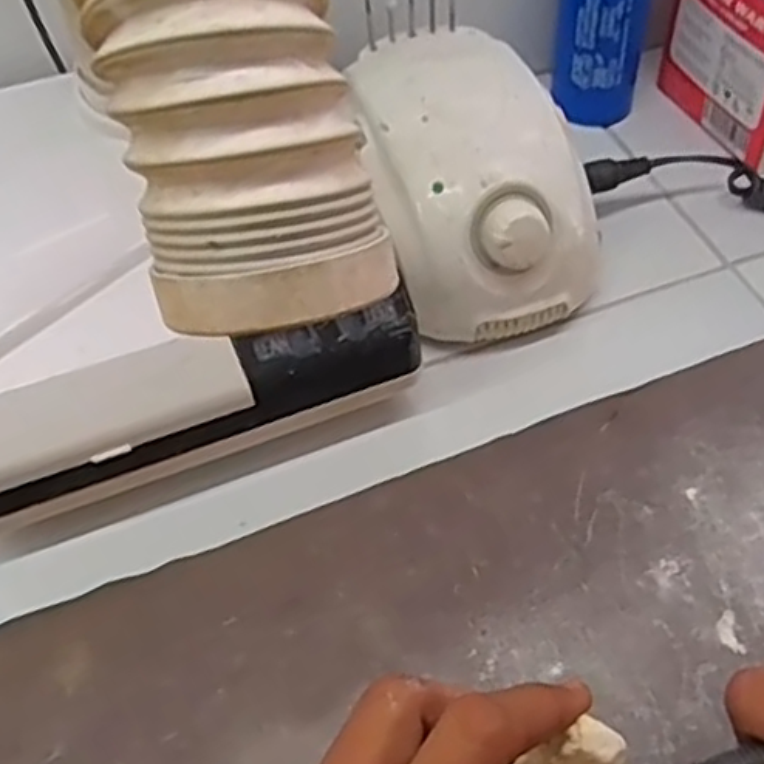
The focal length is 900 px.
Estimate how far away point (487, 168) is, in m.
0.39
